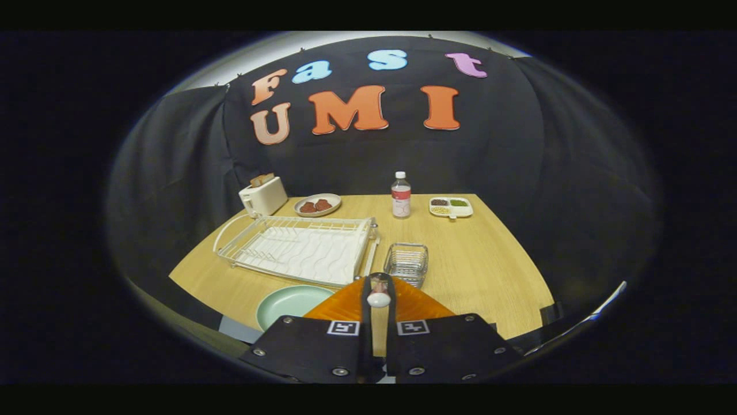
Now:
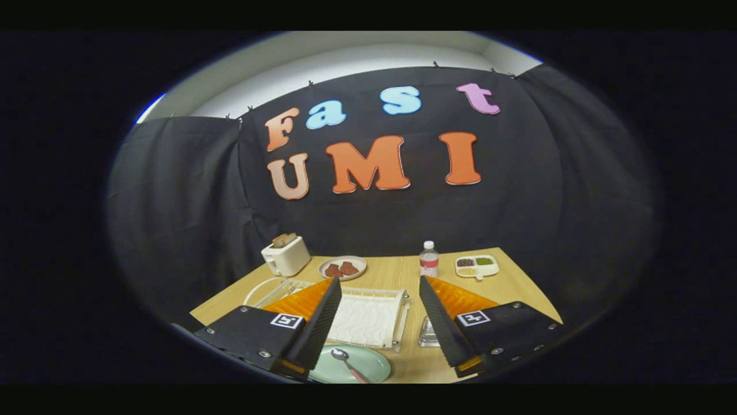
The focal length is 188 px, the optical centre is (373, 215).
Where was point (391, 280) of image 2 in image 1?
[364, 215]
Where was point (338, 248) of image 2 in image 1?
[315, 189]
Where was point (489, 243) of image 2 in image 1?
[466, 188]
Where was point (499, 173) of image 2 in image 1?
[479, 125]
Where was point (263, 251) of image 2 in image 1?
[241, 192]
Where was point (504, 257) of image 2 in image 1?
[480, 203]
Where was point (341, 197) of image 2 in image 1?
[320, 138]
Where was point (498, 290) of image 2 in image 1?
[471, 231]
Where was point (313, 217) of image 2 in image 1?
[292, 159]
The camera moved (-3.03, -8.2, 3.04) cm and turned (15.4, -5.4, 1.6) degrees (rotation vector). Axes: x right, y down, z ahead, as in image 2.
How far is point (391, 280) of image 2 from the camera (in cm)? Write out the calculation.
Same point in image 1: (364, 215)
Lens distortion: too large to triangulate
Depth ≈ 64.2 cm
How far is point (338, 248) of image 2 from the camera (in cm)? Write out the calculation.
Same point in image 1: (315, 189)
Lens distortion: small
Without the rotation = (315, 189) rotated by (-15.4, 5.4, -1.6) degrees = (334, 241)
Parallax in y = 241 − 248 = -7 px, too small to triangulate
Depth ≈ 96.6 cm
